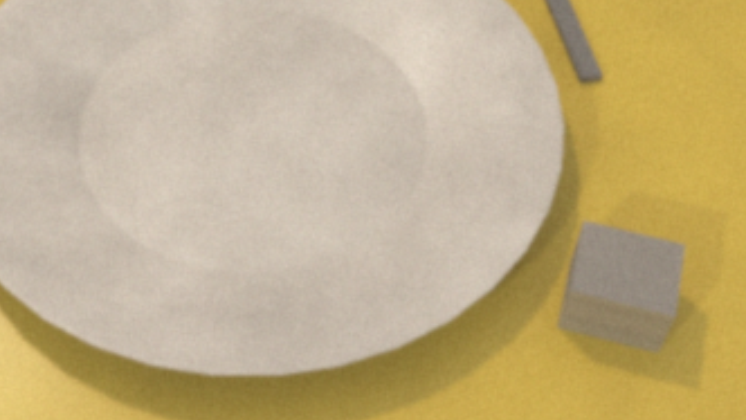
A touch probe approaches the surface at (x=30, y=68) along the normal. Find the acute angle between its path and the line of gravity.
17 deg
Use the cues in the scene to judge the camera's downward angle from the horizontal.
53 deg
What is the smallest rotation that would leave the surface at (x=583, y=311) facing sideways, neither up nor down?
0 deg
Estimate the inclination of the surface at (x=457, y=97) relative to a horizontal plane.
17 deg
